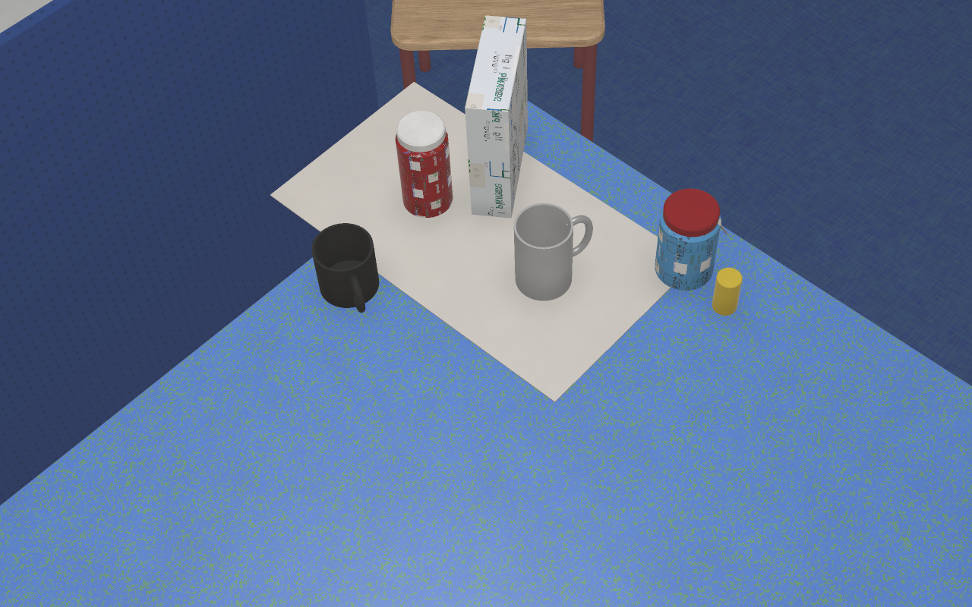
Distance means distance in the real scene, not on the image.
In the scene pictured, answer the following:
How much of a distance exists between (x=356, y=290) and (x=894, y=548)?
2.381ft

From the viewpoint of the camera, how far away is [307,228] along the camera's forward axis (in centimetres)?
248.6

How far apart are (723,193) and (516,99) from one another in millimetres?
1416

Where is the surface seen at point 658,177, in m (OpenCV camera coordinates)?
(0.397, -0.289, 3.201)

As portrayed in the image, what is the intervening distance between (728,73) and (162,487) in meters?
2.112

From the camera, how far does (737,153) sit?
127.45 inches

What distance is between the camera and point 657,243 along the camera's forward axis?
5.955 feet

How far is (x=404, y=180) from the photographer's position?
6.176 ft

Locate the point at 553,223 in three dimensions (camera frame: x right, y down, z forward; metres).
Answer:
(0.089, -0.105, 1.823)

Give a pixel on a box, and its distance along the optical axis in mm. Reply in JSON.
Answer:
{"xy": [497, 116], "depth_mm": 1768}

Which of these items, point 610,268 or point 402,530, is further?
point 610,268

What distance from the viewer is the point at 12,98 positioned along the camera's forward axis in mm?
1811

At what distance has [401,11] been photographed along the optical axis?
113.61 inches

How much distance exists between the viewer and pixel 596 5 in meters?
2.877

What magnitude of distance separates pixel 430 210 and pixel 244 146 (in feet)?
1.497

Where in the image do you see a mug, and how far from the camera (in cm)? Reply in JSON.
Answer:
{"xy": [549, 263], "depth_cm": 177.9}

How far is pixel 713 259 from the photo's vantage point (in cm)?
181.4

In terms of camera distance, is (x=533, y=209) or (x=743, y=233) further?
(x=743, y=233)

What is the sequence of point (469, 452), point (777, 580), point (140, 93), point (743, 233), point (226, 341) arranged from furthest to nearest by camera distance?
point (743, 233), point (140, 93), point (226, 341), point (469, 452), point (777, 580)
